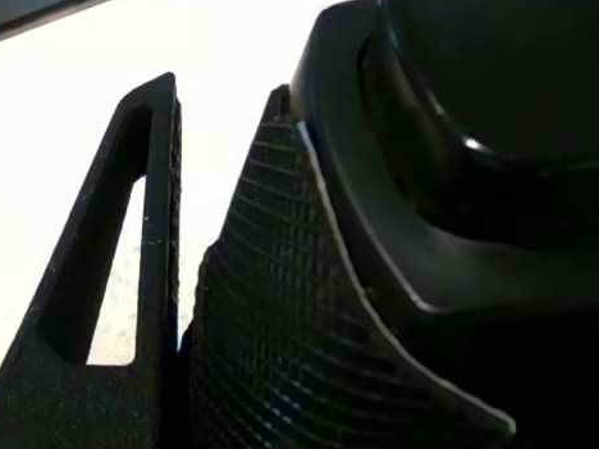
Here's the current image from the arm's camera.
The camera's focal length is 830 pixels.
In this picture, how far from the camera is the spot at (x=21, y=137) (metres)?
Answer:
0.438 metres.
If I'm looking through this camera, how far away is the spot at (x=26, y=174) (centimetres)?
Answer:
42.3 centimetres.
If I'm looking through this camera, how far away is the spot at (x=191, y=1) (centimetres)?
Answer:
45.3 centimetres.
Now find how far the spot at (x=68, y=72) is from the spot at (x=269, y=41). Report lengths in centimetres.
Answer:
11.8 centimetres.
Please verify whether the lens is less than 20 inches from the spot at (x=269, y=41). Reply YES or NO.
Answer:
YES.
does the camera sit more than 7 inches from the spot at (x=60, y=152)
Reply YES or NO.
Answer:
YES.
